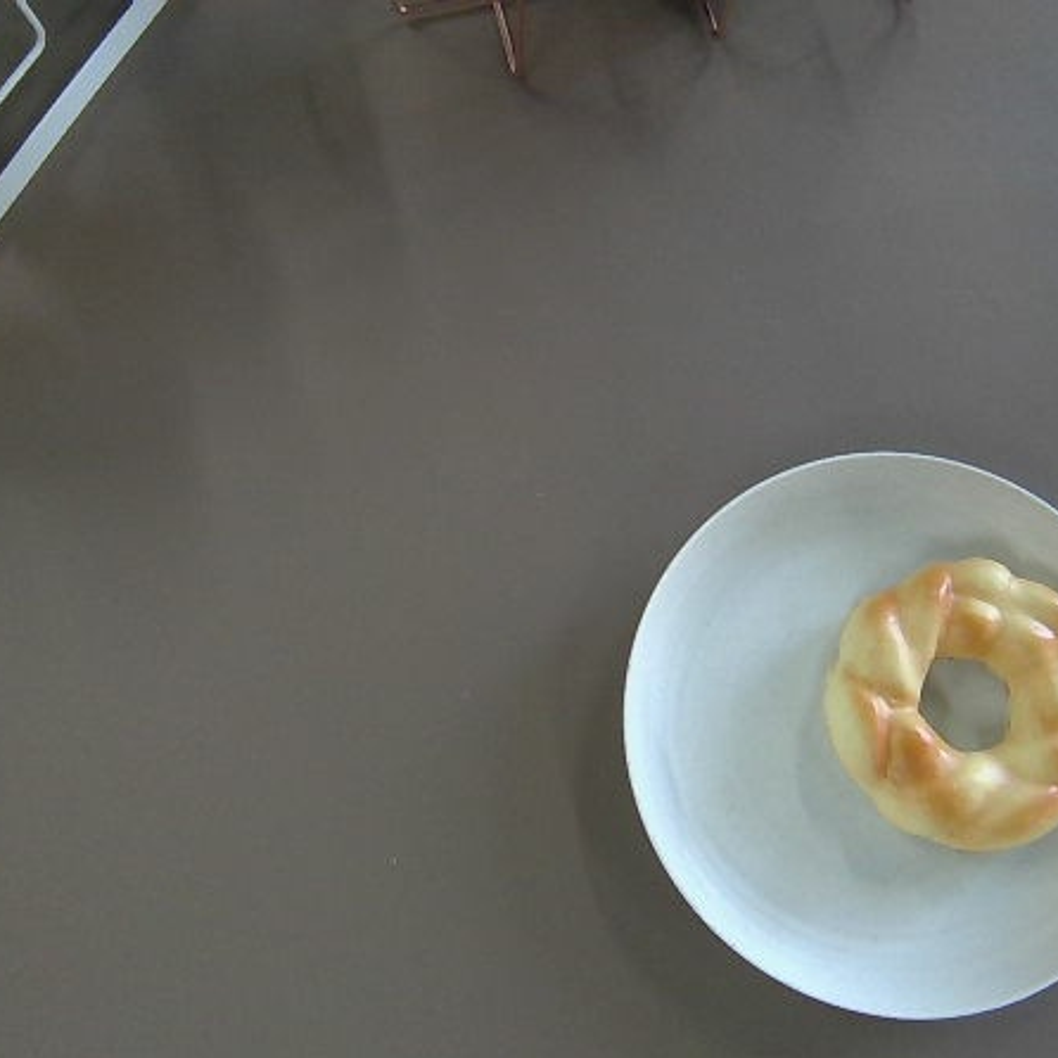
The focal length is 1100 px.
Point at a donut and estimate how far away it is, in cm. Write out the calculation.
Pixel: (997, 795)
Edges: (893, 586), (1050, 829)
Span in pixels = √((1050 − 893)² + (829 − 586)²) = 289 px
Physical span ≈ 10.1 cm
Distance from the camera = focal length × physical span / span in pixels = 1100 × 10.1 / 289 = 38.4 cm
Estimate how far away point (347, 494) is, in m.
0.425
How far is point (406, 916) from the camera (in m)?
0.392
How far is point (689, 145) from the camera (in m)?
0.463
